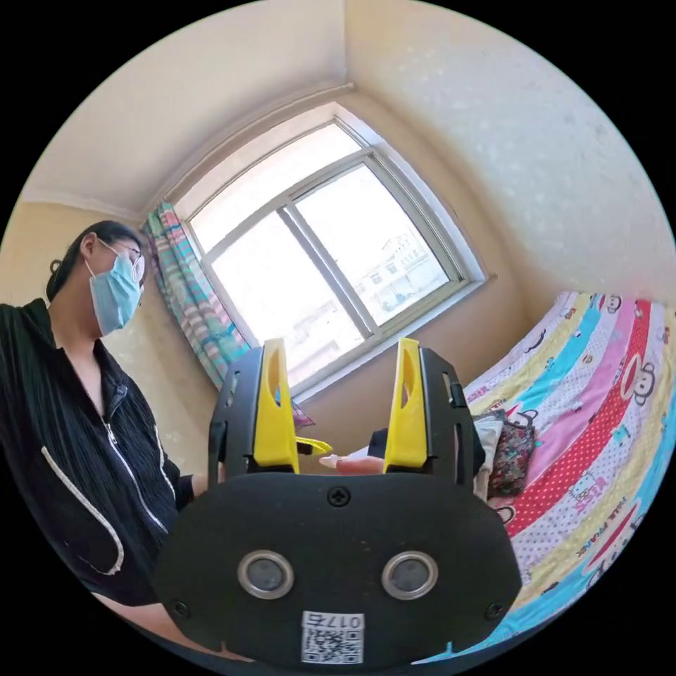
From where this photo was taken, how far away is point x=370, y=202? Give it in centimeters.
128 cm
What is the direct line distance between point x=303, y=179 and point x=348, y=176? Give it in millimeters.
364 mm
